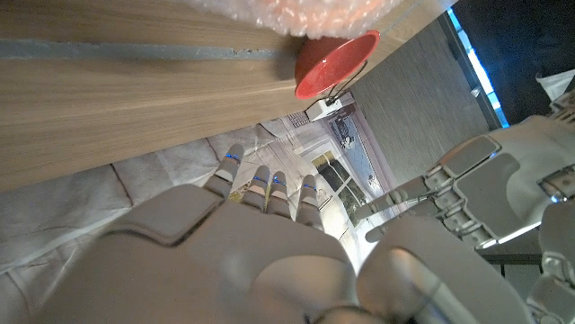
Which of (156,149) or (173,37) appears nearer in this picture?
(173,37)

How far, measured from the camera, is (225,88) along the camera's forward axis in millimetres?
325

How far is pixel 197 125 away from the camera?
0.393 m

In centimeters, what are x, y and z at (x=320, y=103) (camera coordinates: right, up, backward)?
(9.7, 19.7, -65.2)

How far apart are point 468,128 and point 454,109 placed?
0.176 meters

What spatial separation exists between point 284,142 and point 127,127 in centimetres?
38.4

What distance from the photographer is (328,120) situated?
80.7 centimetres

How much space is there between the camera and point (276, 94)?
1.496 ft

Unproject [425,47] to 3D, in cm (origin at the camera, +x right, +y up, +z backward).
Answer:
(88.5, 73.8, -130.9)

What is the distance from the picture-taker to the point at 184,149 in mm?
439

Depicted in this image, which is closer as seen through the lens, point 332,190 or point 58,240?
point 58,240

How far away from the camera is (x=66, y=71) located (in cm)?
17.2

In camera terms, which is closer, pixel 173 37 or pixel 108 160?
pixel 173 37

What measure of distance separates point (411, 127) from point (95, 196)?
176.5 centimetres

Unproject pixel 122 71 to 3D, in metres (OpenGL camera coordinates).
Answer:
(-0.169, 0.091, -0.201)

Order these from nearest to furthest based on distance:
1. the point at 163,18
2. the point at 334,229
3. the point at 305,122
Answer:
the point at 163,18, the point at 334,229, the point at 305,122

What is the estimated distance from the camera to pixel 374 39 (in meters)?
0.311

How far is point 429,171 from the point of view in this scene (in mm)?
217

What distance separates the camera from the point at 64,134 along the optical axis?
0.237 metres

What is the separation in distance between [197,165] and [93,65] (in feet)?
0.899

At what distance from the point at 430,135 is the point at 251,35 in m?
1.702

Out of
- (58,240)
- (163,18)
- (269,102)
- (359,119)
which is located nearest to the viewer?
(163,18)

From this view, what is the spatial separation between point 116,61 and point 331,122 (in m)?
0.709
